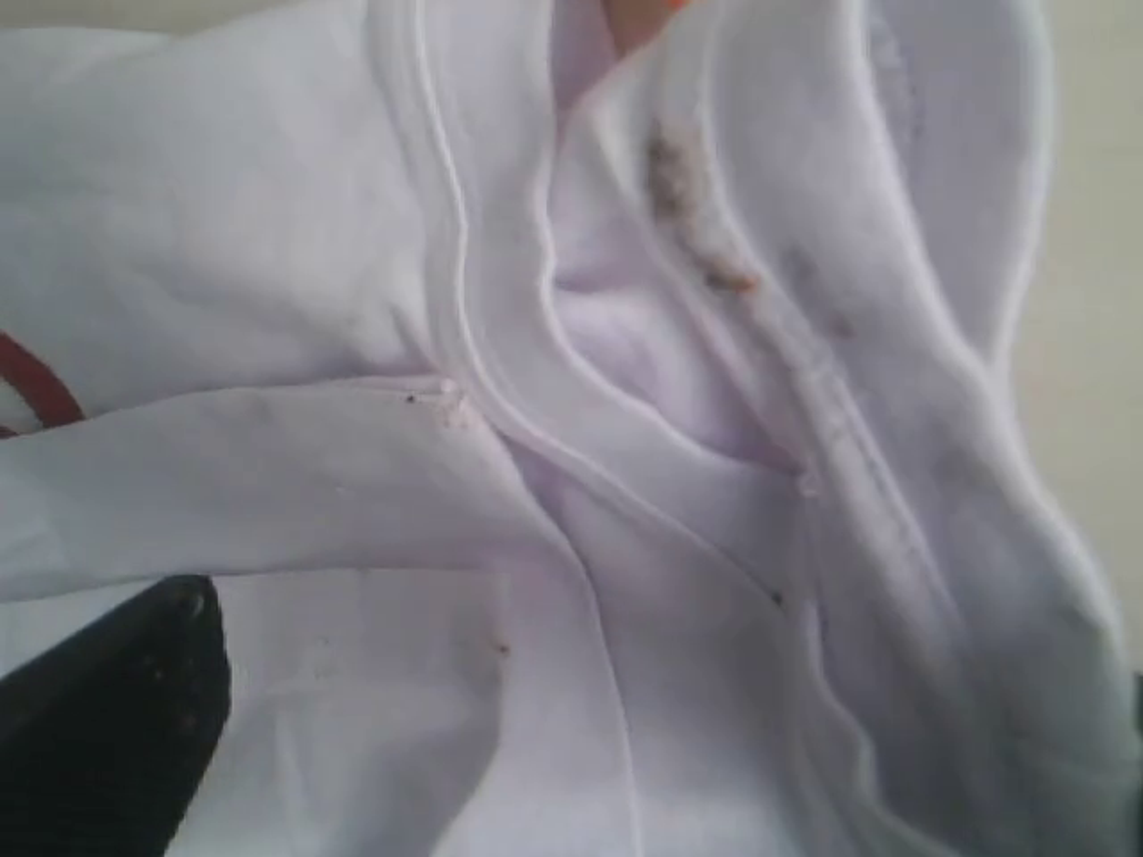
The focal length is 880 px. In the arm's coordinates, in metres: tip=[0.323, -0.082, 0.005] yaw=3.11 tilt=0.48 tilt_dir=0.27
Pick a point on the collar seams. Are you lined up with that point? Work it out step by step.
Collar seams: pixel (715, 268)
Going straight down, the gripper lands at: (628, 572)
Error right in the image ≈ 0.008 m
Error up in the image ≈ 0.049 m
Image right, in the arm's axes = (cos(yaw), sin(yaw)) = (cos(3.11), sin(3.11)) = (-1.000, 0.032)
Image up, in the arm's axes = (-sin(yaw), cos(yaw)) = (-0.032, -1.000)
Move = error right × image right + error up × image up = 0.008 × (-1.000, 0.032) + 0.049 × (-0.032, -1.000) = (-0.010, -0.049) m
Target = tip + move = (0.323, -0.082) + (-0.010, -0.049) = (0.313, -0.131) m
Distance to move = √((-0.010)² + (-0.049)²) = 0.050 m
Lined up (within 0.02 m)? 0.050 ≥ 0.02, so no
